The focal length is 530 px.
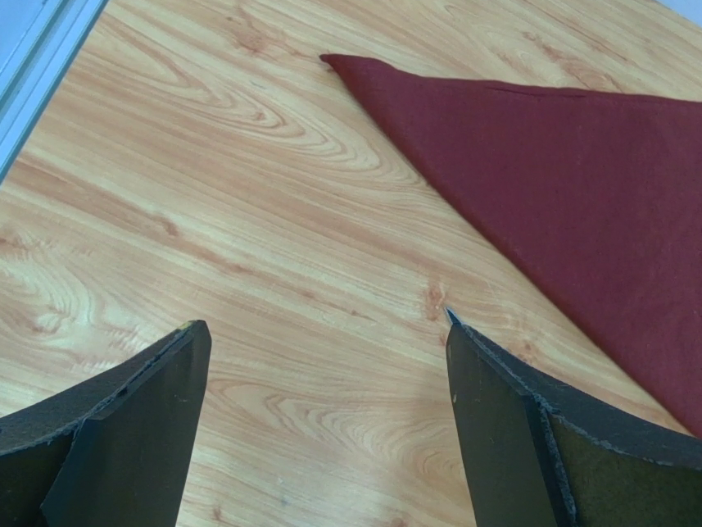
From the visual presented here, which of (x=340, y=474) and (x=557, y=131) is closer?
(x=340, y=474)

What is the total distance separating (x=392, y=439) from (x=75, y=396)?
335 mm

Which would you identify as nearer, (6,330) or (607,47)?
(6,330)

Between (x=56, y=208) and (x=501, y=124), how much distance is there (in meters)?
0.373

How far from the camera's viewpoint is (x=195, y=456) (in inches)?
13.84

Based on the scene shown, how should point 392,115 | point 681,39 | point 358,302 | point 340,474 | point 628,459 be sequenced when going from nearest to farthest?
point 628,459, point 340,474, point 358,302, point 392,115, point 681,39

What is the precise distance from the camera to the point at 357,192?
0.431m

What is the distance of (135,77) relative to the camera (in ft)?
1.293

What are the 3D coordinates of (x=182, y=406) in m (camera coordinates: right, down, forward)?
(-0.039, 0.032, 0.119)

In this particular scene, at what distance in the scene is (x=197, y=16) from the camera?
16.54 inches

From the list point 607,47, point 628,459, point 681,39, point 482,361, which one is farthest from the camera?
point 681,39

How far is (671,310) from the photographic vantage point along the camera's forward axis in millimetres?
502

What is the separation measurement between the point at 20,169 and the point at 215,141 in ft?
0.447

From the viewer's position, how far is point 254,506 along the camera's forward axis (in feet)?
1.171

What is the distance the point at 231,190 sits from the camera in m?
0.399

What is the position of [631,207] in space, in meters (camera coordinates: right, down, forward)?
(0.265, -0.053, 0.512)

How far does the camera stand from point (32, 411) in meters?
0.082

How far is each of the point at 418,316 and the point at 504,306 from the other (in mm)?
81

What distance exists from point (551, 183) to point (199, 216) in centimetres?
31.3

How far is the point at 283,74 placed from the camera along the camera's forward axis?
0.433 m

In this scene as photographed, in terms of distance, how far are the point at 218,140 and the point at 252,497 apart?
26.0 centimetres

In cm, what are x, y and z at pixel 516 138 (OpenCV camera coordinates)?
(14.9, -11.4, 48.8)

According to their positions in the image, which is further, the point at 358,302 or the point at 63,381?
the point at 358,302
